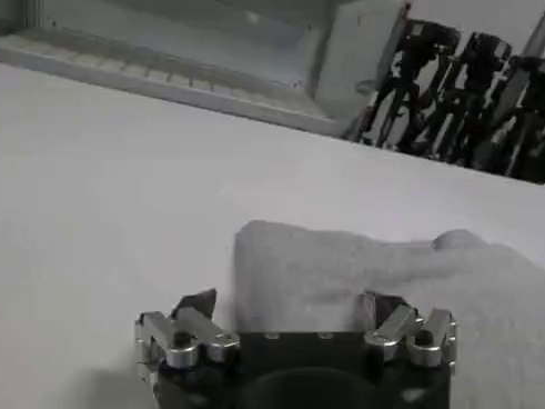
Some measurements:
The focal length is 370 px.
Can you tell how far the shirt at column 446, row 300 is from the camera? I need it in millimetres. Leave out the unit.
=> 280
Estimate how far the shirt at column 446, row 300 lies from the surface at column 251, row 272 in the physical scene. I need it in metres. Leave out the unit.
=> 0.152
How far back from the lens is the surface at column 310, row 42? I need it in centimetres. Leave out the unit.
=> 127.9
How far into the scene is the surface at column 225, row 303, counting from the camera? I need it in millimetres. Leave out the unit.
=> 230
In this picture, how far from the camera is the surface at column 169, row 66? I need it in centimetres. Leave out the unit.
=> 110.9
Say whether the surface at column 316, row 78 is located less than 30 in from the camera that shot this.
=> No.
